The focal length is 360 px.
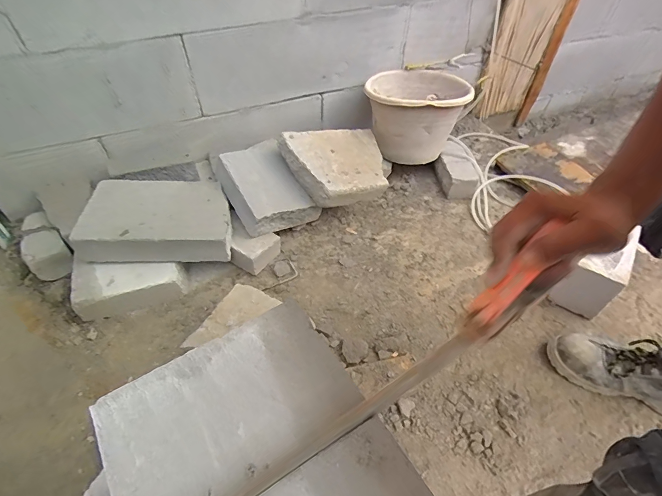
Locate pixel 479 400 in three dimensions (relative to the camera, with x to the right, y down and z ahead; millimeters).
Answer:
(291, 299, 711)

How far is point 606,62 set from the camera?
5.236 ft

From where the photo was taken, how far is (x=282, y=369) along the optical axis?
329 mm

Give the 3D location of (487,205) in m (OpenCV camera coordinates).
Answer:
(0.476, -0.128, 1.102)

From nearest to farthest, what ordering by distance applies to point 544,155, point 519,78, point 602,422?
point 602,422 → point 544,155 → point 519,78

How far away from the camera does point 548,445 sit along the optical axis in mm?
667

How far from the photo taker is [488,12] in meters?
1.110

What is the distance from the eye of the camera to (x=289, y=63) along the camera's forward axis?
99.3cm

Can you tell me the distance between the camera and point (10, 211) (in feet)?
3.324

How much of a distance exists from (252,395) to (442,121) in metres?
0.921

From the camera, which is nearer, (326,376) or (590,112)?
(326,376)

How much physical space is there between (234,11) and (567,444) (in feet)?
3.779

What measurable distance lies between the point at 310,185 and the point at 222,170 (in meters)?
0.221

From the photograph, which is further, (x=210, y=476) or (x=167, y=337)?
(x=167, y=337)

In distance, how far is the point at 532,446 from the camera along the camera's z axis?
66.2cm

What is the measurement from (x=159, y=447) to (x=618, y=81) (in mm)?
2265

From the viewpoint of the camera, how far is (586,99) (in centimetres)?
171.1

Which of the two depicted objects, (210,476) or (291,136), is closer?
(210,476)

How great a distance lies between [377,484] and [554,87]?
1.815 metres

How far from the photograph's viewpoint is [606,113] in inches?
74.70

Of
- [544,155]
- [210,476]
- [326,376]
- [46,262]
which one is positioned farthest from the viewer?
[544,155]

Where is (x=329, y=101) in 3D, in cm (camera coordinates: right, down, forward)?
(-0.5, -45.5, 112.3)

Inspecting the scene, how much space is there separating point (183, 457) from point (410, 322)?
621mm
